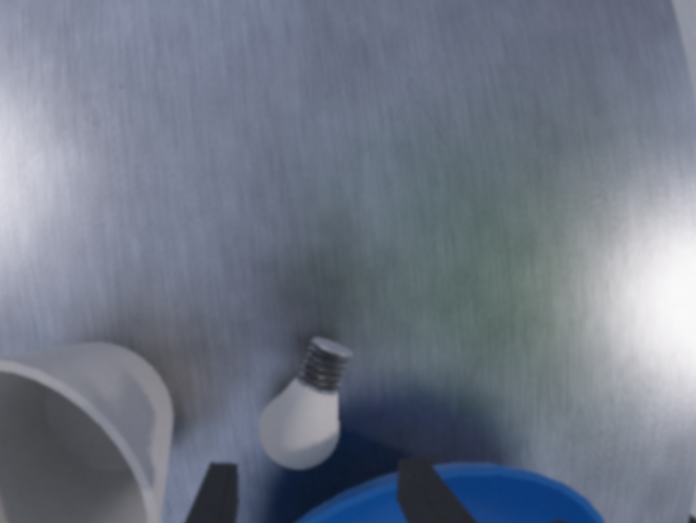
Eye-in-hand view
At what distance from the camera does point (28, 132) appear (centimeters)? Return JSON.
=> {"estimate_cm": 19.0}
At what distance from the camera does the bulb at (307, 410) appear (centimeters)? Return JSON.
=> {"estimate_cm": 18.4}
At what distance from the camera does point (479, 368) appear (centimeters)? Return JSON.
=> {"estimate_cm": 21.9}
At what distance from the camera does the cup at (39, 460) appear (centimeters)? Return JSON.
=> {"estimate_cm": 17.9}
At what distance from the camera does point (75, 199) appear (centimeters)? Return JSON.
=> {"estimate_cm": 19.4}
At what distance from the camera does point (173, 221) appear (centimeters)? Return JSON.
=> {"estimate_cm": 20.0}
